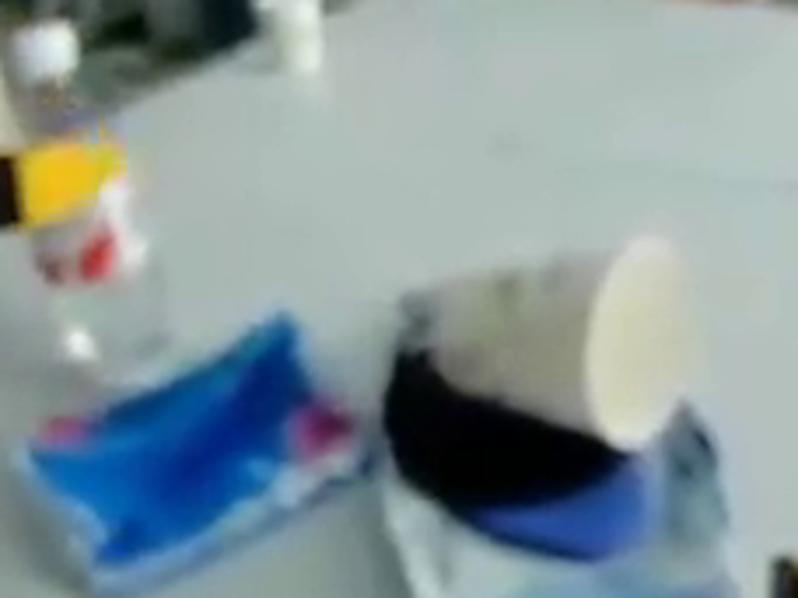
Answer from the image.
A scanner reads this picture one horizontal line at a time, beginning with the top line. Which of the bottle at pixel (99, 257) or the blue snack packet at pixel (197, 449) does it reach first?
[A] the blue snack packet
[B] the bottle
[B]
Someone faces the lens and wants the pale blue packet at pixel (565, 589). Starting from the bottle at pixel (99, 257), which way should they reach, their left or right?
[A] left
[B] right
[A]
If the image were flipped only top to bottom, which side of the tipped paper cup at pixel (547, 340) would the bottle at pixel (99, 257) be on, left or right?
[A] left
[B] right
[A]
To guard the pale blue packet at pixel (565, 589) against a sideways collision with the blue snack packet at pixel (197, 449), on which side of the pale blue packet at pixel (565, 589) should a bumper go, left or right?
[A] right
[B] left
[B]
If the photo is revealed on screen with an upward wipe, which of the blue snack packet at pixel (197, 449) or the tipped paper cup at pixel (547, 340) shows up first?
[A] the blue snack packet
[B] the tipped paper cup
[A]
